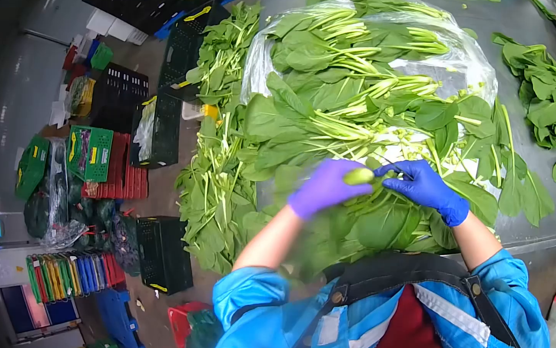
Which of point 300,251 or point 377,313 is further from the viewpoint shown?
point 300,251

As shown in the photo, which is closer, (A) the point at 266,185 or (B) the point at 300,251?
(B) the point at 300,251

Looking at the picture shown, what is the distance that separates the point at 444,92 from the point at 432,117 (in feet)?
0.373

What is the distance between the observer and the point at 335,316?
21.0 centimetres

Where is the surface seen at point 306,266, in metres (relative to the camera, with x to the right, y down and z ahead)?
(0.067, 0.222, 0.540)

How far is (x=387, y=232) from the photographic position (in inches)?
17.24

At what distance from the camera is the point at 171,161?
171.5cm

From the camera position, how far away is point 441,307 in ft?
0.540

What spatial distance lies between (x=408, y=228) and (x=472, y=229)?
0.160 meters

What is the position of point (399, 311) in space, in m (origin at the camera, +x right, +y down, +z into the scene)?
(0.135, 0.155, 0.210)

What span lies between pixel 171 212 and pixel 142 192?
37.6cm

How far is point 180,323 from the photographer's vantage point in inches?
55.18

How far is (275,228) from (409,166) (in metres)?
0.232

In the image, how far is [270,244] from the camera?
0.358 metres

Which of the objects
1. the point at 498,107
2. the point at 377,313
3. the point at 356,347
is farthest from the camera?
the point at 498,107

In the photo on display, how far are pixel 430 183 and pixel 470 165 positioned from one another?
265 mm

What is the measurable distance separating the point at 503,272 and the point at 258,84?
0.749m

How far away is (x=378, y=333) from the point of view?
177mm

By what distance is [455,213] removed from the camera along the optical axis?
11.31 inches

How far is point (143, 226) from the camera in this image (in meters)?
1.748

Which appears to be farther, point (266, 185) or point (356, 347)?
point (266, 185)

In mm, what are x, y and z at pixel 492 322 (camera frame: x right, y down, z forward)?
(222, 153, 131)

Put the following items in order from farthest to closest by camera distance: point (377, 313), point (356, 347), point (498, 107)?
point (498, 107) > point (377, 313) > point (356, 347)
